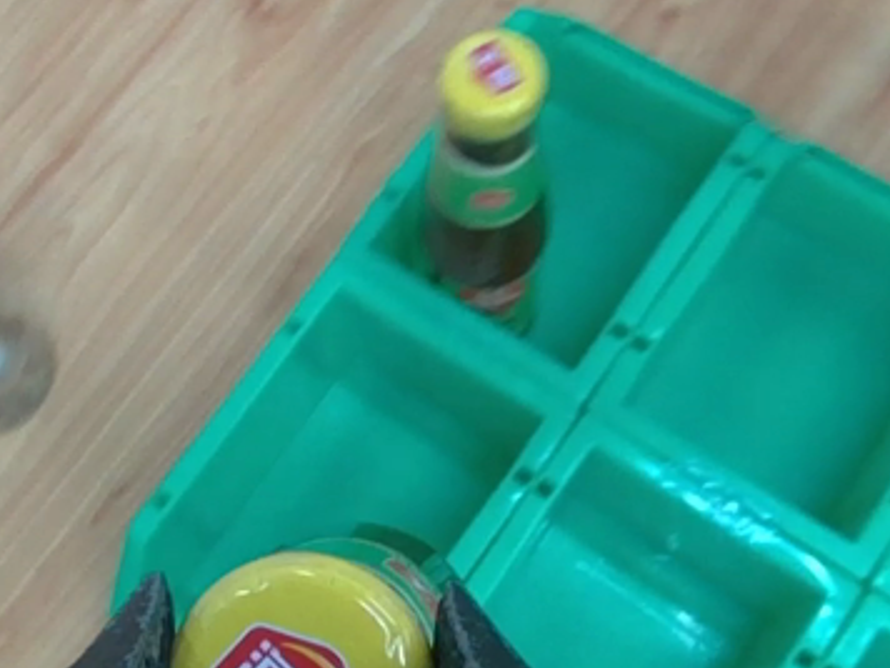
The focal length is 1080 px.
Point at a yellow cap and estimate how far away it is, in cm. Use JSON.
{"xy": [496, 81], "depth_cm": 33.4}
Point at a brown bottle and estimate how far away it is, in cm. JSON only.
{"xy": [488, 221], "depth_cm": 38.7}
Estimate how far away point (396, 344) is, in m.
0.459
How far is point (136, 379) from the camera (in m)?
0.533
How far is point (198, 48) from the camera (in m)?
0.577
